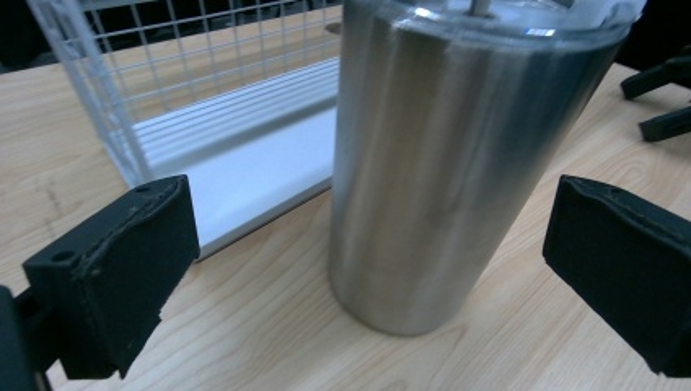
Can you estimate how far point (558, 92) is from the tumbler located at (457, 155) (centimetres)? Round it. Tell me briefly.

Best guess: 3 cm.

Verify: point (418, 279) has smaller depth from the camera than the tumbler located at (457, 155).

No.

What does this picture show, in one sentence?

A shiny metal tumbler stands on a light wooden surface between two black gripper fingers, with a white wire rack behind it.

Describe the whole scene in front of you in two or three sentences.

A tall brushed-metal cup with a clear lid stands on a pale wood-grain surface, between my two open black gripper fingers. Behind it to the left is a white tray or rack with wire grid sides. Some dark objects are partly visible in the background and at the right edge.

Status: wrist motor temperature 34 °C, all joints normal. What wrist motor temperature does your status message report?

34 °C

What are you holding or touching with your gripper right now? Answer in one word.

Nothing

What distance is point (506, 290) from the camera at (centimetres)? Round it. Tell me briefly.

It's about 22 cm away.

